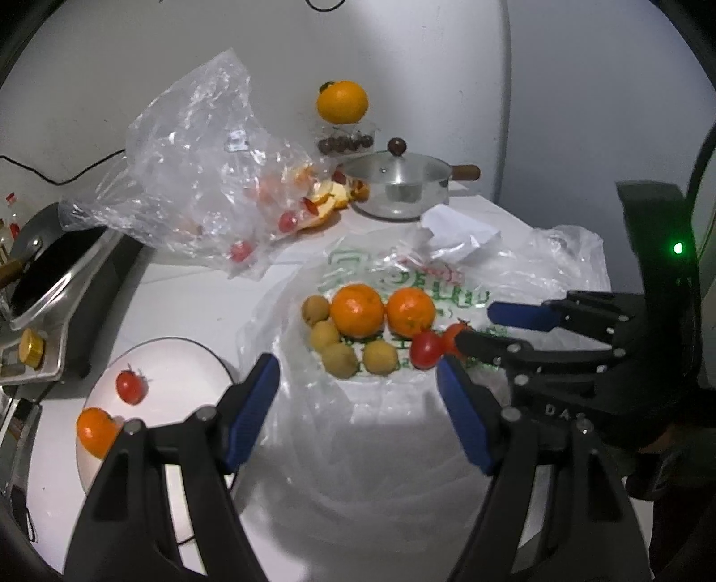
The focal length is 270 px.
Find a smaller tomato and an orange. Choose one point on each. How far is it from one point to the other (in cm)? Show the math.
Smaller tomato: at (426, 348), depth ≈ 19.5 cm
Orange: at (356, 305), depth ≈ 21.0 cm
Difference in the image plane ≈ 6.0 cm
Depth difference = 21.0 − 19.5 = 1.5 cm
Straight-line distance = √(difference in the image plane² + depth difference²) = √(6.0² + 1.5²) = 6.2 cm
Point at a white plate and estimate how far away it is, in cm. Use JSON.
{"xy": [187, 378], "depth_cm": 18.9}
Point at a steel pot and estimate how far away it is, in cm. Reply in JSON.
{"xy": [406, 185], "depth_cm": 33.8}
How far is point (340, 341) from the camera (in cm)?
22.9
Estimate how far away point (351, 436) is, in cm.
16.6
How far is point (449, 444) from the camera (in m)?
0.156
